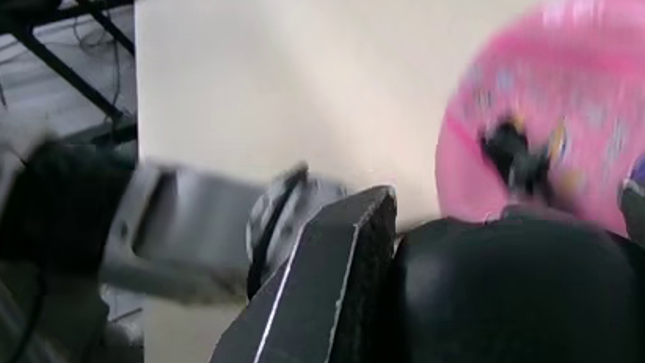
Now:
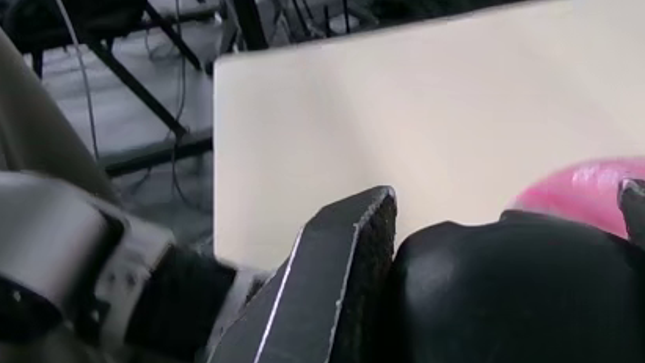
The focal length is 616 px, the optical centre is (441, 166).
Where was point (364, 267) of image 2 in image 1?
on the gripper
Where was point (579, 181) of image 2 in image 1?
[547, 22]
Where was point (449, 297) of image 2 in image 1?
on the gripper
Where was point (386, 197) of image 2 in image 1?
on the gripper
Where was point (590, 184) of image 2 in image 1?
[560, 21]
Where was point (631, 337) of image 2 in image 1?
on the gripper
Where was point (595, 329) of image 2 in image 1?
on the gripper
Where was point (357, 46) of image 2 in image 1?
out of view
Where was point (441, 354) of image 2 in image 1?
on the gripper
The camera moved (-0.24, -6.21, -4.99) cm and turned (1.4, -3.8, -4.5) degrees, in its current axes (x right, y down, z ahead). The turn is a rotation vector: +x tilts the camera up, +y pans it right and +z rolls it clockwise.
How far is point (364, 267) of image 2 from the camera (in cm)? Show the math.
In image 1: it moves with the camera, so can't triangulate
Depth by eye ≈ 7.7 cm
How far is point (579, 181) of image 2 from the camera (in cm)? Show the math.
In image 1: (547, 22)
Lens distortion: small
With the camera's turn undone = (547, 22) rotated by (-1.4, 3.8, 4.5) degrees = (599, 46)
Shift in y = 46 − 181 = -135 px
Pixels from centre = 46 − 166 = -120 px
Depth = (focal length × move down − pixels from centre × move ahead) / shift = (616 × (-6.21) − (-120) × (-4.99)) / (-135) = (-3825.36 − 598.8) / (-135) = -4424.16 / (-135) = 32.8 cm
